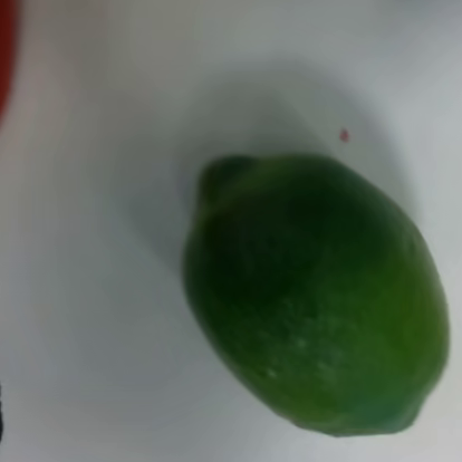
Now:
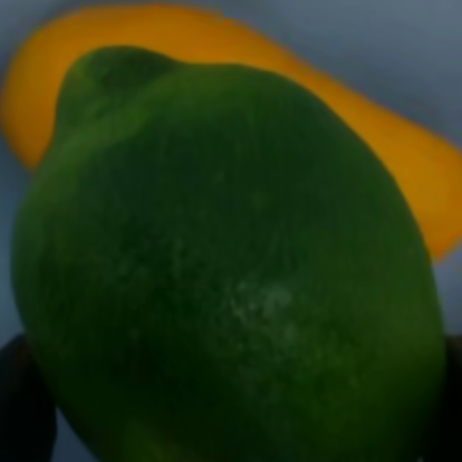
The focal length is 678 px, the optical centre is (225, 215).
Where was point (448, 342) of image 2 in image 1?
on the gripper
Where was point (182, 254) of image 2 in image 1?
moved
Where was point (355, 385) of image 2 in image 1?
moved
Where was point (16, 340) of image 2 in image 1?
on the gripper
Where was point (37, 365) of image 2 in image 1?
on the gripper
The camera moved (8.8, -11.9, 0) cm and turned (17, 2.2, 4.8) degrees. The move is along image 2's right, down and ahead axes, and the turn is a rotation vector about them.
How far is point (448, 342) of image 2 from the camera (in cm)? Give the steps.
Match in image 1: it moves with the camera, so can't triangulate
Estimated depth ≈ 11.2 cm
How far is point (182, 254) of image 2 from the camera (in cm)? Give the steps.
Match in image 1: it moved, so can't triangulate
Estimated depth ≈ 8.8 cm
